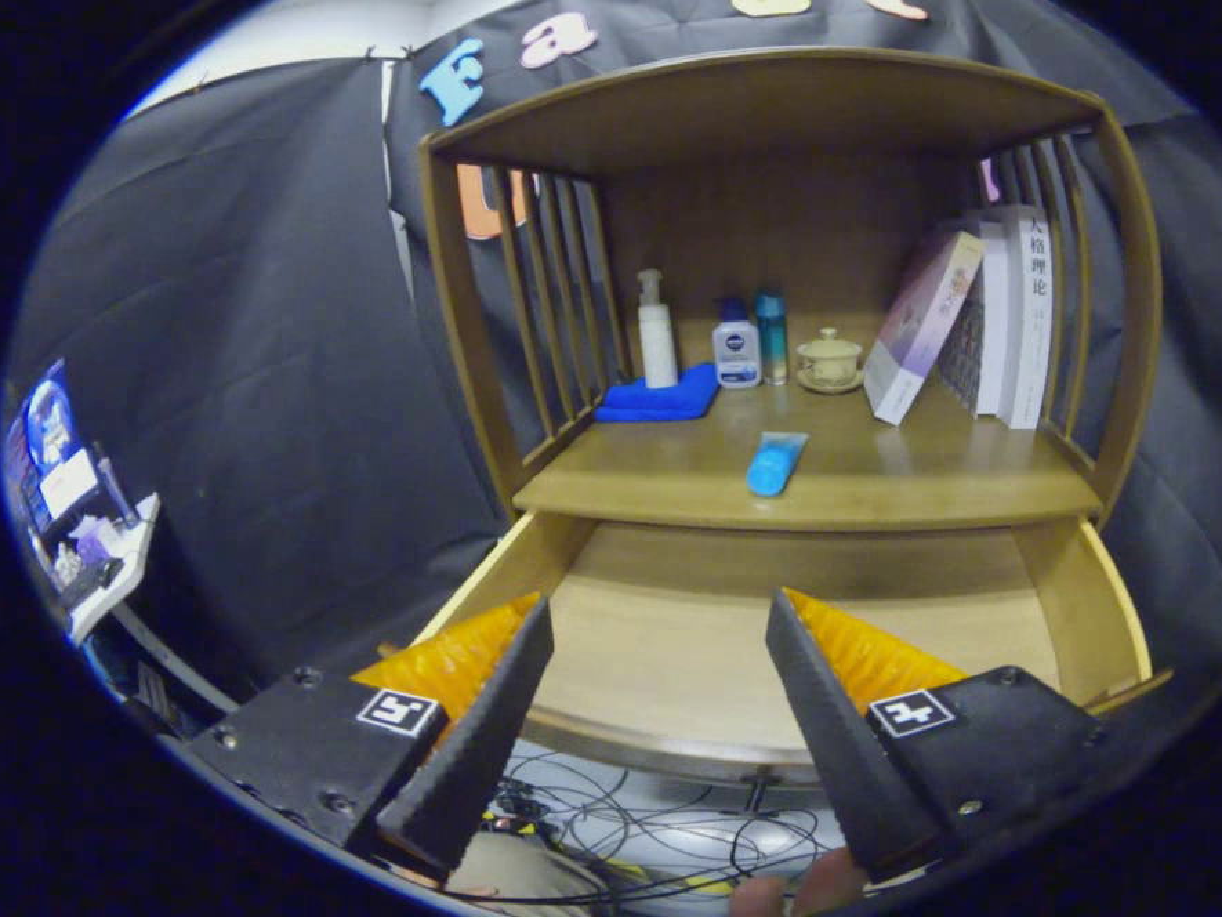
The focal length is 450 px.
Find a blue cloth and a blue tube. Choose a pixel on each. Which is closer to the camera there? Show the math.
Blue cloth: at (635, 403), depth ≈ 54.0 cm
Blue tube: at (776, 456), depth ≈ 35.1 cm
Comparison: 35.1 < 54.0
Closer to the camera: blue tube
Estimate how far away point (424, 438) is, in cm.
108.4
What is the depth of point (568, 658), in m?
0.323
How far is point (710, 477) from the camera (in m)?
0.388
